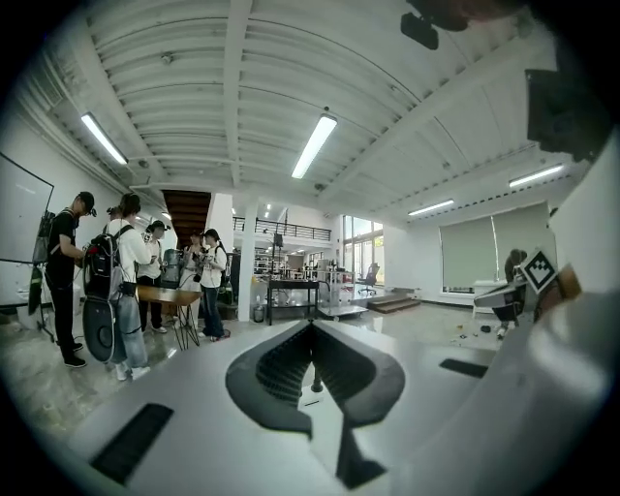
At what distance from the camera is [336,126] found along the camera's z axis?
1567 millimetres

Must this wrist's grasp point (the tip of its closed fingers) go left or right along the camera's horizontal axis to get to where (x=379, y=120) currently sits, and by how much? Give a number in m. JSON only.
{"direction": "right", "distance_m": 0.853}

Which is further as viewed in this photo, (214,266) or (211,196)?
(211,196)

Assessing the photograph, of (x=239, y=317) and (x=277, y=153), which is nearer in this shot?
(x=277, y=153)

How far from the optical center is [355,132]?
63.89 inches

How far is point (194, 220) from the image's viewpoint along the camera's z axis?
10.855 feet

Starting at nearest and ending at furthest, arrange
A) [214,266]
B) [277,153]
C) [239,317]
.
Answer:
[214,266] < [277,153] < [239,317]

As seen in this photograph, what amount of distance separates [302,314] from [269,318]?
0.96 metres

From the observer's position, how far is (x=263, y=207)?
5553 millimetres

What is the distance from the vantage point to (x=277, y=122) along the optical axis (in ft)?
5.04

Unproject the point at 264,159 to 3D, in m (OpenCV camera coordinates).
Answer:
(-0.772, -1.530, 2.260)

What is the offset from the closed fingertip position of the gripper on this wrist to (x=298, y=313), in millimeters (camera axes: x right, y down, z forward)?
(-258, 1483, 3132)

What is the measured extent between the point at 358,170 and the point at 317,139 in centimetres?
102.2

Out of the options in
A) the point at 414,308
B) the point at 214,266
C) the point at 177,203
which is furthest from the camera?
the point at 414,308

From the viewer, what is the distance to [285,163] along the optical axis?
237.3cm

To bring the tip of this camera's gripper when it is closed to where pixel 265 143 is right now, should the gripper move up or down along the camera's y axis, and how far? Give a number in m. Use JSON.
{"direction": "up", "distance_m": 1.630}

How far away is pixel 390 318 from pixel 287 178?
12.790ft

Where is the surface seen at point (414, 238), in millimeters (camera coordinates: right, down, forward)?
(3865, -326, 4759)

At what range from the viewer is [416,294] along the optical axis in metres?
4.45

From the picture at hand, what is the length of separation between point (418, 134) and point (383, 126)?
0.52 metres

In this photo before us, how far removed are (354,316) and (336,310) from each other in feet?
1.86

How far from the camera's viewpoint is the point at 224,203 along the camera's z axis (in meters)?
3.49

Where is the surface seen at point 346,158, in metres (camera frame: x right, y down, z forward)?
(0.607, -1.480, 2.174)

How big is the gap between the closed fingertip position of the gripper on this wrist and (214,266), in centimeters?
214.4

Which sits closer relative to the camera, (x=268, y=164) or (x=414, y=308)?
(x=268, y=164)

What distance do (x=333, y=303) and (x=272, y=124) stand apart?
11.468ft

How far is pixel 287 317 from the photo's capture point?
10.142 feet
